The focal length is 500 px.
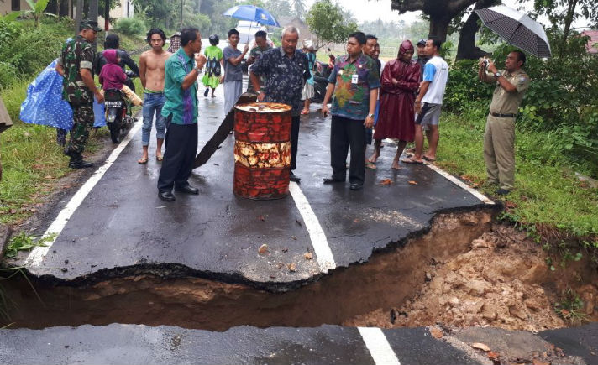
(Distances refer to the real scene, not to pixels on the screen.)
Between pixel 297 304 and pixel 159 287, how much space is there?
1.16 meters

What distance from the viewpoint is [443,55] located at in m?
13.6

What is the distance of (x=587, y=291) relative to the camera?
5371 millimetres

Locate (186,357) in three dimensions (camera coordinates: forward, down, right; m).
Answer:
(3.27, 1.13, -0.73)

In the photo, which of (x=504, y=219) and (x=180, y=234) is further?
(x=504, y=219)

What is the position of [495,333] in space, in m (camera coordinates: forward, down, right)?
(3.81, 1.14, 1.48)

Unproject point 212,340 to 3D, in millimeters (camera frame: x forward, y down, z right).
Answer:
(3463, 1086, -598)

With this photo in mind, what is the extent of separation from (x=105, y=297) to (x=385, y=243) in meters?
2.58

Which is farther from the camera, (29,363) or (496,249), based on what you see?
(496,249)

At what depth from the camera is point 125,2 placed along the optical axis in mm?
51844

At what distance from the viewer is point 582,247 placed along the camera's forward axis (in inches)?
213

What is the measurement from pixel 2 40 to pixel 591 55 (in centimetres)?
1449

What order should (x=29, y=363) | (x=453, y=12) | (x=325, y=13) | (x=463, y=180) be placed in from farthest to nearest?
(x=325, y=13) → (x=453, y=12) → (x=463, y=180) → (x=29, y=363)

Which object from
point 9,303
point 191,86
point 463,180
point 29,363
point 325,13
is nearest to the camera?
point 29,363

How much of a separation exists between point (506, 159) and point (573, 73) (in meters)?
5.10

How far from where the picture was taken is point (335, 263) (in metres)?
4.47

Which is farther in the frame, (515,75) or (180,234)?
(515,75)

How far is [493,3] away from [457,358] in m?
15.1

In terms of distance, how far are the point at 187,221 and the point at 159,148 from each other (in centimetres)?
251

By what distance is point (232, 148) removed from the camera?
8562 mm

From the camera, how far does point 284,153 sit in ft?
19.3

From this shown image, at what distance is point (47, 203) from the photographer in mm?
5453

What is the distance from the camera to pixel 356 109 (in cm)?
629
